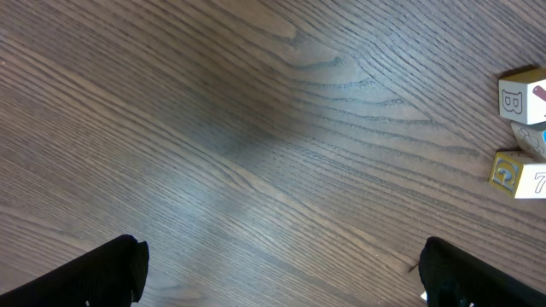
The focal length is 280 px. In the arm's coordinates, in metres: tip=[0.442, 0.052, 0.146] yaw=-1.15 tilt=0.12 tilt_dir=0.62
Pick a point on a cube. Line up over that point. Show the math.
Cube: pixel (522, 88)
Going straight down, the gripper lands at: (277, 133)
Gap right in the image ≈ 0.172 m
Gap up in the image ≈ 0.045 m
Image right, in the arm's axes = (cos(yaw), sin(yaw)) = (cos(-1.15), sin(-1.15)) = (0.408, -0.913)
Image up, in the arm's axes = (-sin(yaw), cos(yaw)) = (0.913, 0.408)
Move = gap right * image right + gap up * image up = 0.172 * (0.408, -0.913) + 0.045 * (0.913, 0.408) = (0.111, -0.139) m
New position = tip + move = (0.442, 0.052) + (0.111, -0.139) = (0.553, -0.087) m
Length of the move = sqrt(0.111^2 + (-0.139)^2) = 0.178 m
Already lined up (within 0.02 m)? 0.178 >= 0.02, so no
